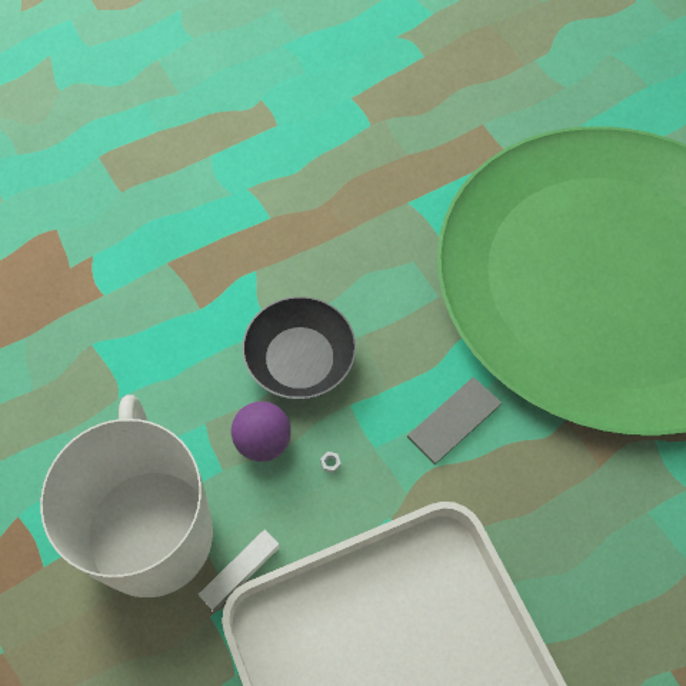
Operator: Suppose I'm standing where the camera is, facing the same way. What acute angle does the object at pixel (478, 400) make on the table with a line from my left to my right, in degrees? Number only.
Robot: 43
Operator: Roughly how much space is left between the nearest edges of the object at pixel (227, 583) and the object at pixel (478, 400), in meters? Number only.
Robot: 0.122
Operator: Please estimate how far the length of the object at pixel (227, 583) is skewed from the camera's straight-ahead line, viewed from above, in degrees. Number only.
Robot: 42
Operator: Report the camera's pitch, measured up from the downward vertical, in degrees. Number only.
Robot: 26
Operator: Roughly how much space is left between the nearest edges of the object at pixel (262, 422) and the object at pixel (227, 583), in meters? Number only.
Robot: 0.047
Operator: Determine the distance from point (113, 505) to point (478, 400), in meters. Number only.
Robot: 0.274
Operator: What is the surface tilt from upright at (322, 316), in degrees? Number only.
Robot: 39
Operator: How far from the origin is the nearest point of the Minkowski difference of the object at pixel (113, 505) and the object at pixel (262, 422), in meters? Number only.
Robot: 0.037
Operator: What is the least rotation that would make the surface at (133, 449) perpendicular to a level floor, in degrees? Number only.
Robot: 3
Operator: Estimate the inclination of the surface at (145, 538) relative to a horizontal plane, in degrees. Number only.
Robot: 0
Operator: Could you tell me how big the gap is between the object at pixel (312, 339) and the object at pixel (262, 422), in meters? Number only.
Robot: 0.008
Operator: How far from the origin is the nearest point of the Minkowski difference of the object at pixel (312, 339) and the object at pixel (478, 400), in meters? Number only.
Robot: 0.062
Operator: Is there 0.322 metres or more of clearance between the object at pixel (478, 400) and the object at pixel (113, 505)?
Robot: No
